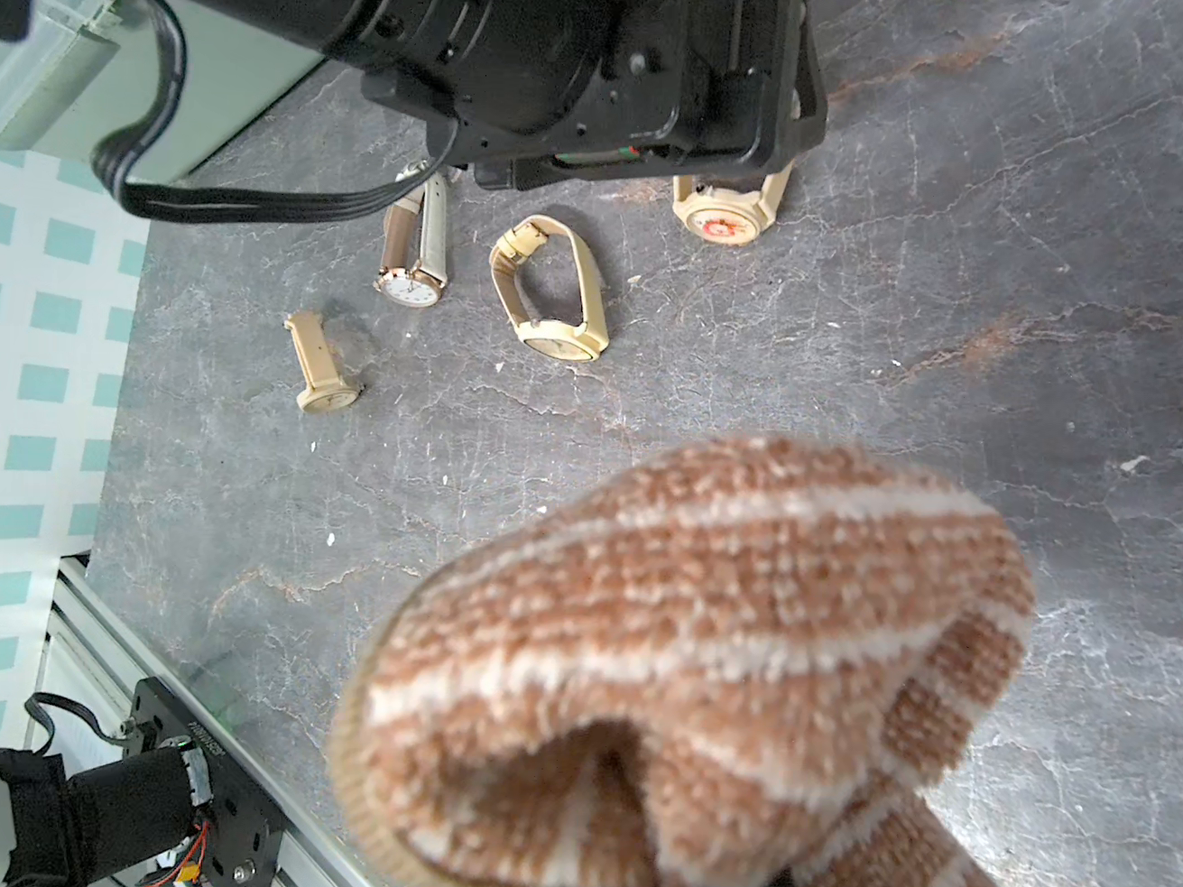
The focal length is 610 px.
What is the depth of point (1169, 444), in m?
0.188
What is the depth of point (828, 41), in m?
0.248
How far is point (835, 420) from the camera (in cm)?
23.7
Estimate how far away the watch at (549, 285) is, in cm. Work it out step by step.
Real span ≈ 7.6 cm
Endpoints: (521, 222), (584, 360)
Apparent span = √((584 − 521)² + (360 − 222)²) = 152 px
Distance from the camera = focal length × real span / apparent span = 610 × 7.6 / 152 = 30.5 cm
